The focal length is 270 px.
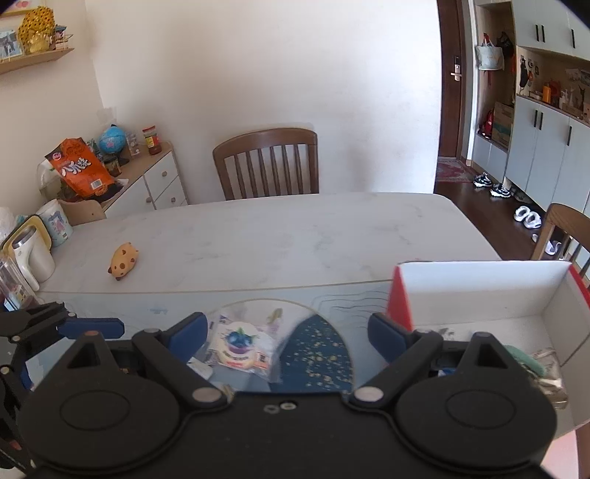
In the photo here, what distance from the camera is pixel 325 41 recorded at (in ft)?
2.876

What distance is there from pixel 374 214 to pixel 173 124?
3.498 feet

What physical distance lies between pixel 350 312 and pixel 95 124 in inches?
55.99

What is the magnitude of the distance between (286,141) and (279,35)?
0.481m

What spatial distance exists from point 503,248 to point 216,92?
199.4 cm

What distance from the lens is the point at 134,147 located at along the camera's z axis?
1140mm

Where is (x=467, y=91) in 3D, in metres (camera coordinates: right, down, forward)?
(1.905, -1.718, 2.102)

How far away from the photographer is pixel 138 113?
1.073m

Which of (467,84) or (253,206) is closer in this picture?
(253,206)

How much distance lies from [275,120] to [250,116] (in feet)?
0.369

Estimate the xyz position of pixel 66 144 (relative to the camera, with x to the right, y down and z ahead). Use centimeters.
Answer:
(-65.7, -31.5, 56.2)

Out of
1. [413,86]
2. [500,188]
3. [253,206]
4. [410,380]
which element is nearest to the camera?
[410,380]

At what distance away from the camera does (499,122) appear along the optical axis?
1.779 metres

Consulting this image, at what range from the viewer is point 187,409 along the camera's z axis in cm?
5.1

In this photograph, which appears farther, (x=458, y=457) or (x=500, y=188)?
(x=500, y=188)

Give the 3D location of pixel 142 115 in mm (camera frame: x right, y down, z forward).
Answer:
(-716, -664, 1082)

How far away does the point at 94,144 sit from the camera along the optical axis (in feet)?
3.222

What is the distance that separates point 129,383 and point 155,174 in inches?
46.36

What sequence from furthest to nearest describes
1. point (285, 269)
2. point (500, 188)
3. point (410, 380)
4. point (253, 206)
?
point (500, 188) → point (253, 206) → point (285, 269) → point (410, 380)

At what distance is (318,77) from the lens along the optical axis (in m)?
0.984

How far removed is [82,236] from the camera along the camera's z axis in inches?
25.80

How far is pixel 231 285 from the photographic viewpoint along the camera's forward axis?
43.6 centimetres

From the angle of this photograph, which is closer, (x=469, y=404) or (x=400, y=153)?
(x=469, y=404)
